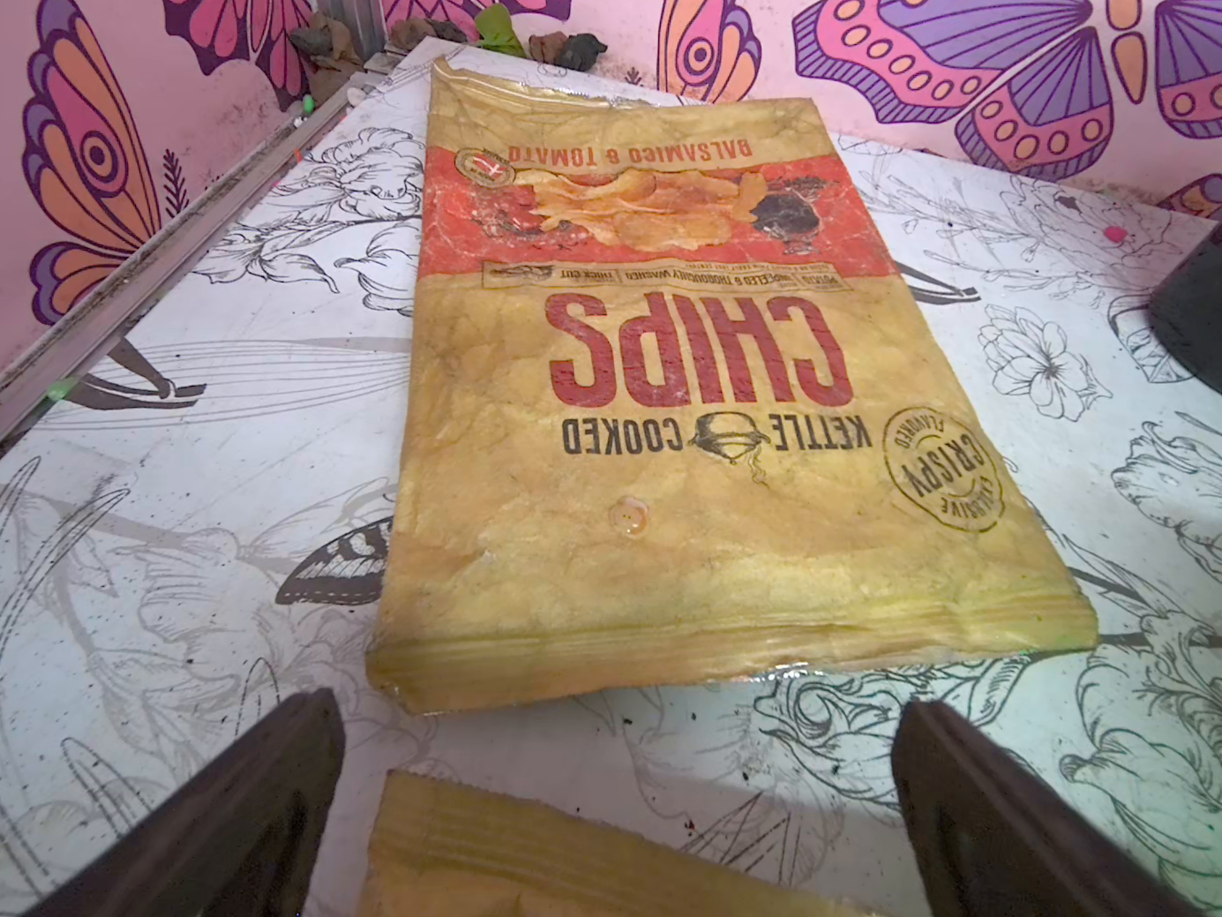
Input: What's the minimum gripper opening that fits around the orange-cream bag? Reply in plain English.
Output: Somewhere near 20.2 centimetres.
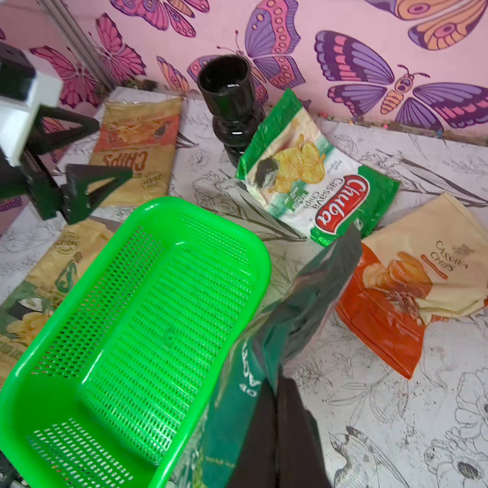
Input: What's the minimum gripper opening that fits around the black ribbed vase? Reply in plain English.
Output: Somewhere near 7.8 centimetres.
